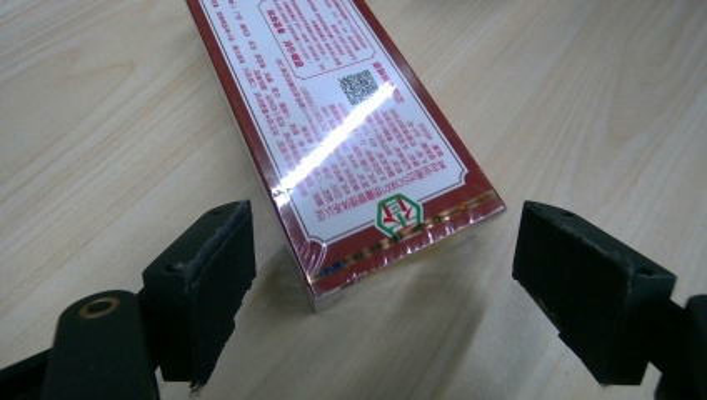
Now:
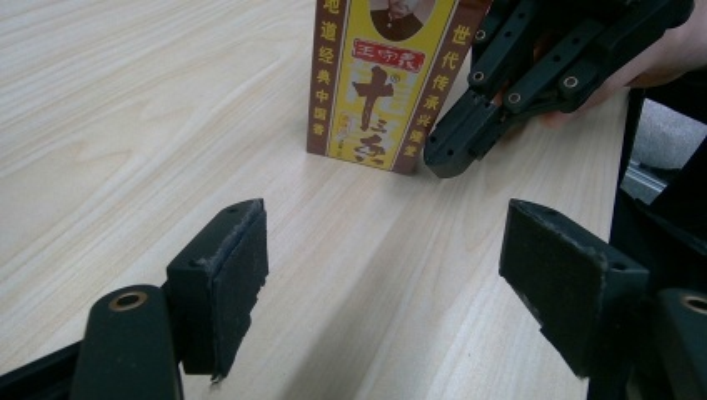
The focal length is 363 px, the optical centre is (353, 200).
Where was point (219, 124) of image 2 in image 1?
hidden
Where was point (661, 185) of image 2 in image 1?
out of view
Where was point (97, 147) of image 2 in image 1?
[95, 57]
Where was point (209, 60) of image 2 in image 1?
out of view
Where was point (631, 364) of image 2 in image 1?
on the gripper
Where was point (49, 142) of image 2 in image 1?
[39, 49]
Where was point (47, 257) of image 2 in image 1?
[30, 194]
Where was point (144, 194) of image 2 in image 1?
[147, 119]
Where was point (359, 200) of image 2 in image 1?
hidden
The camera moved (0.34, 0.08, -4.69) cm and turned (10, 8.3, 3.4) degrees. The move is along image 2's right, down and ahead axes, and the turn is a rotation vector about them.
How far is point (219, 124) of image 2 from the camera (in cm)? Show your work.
Same point in image 1: hidden, so can't triangulate
Depth ≈ 20.1 cm
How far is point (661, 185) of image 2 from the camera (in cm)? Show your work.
Same point in image 1: out of view, so can't triangulate
Depth ≈ 111.8 cm
